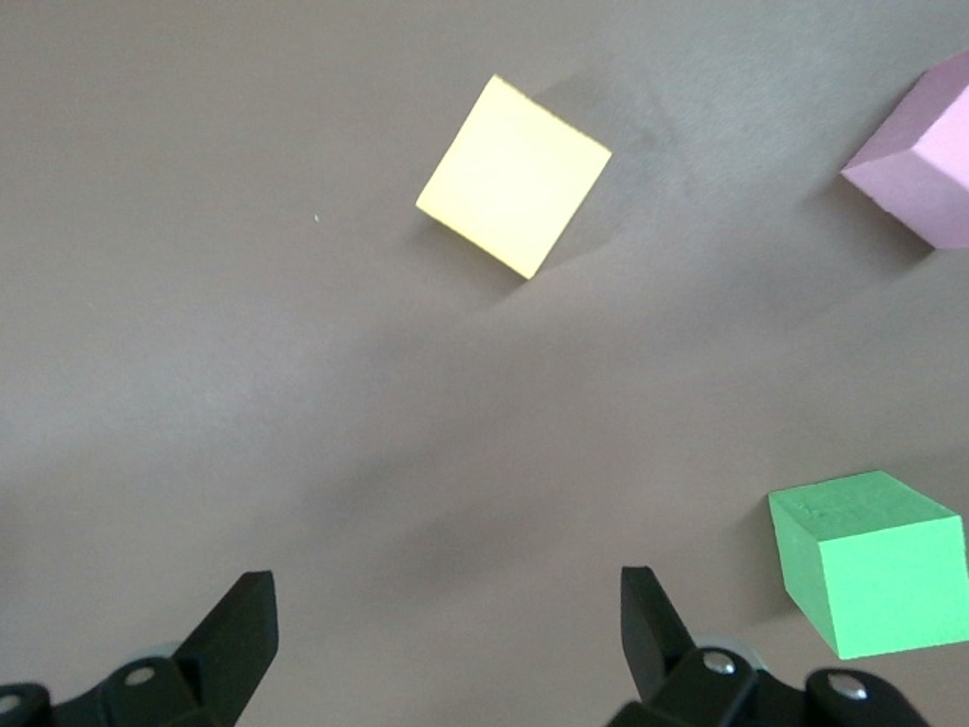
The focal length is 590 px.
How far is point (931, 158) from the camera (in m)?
0.23
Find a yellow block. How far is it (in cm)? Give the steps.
Pixel: (515, 177)
Endpoints: (470, 241), (552, 115)
Size in the image = sqrt((552 - 470)^2 + (241 - 115)^2) = 150 px
Real size ≈ 6.2 cm
Depth = focal length * real size / size in the image = 590 * 6.2 / 150 = 24.4 cm
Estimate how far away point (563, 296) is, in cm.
31.1
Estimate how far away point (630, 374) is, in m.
0.32
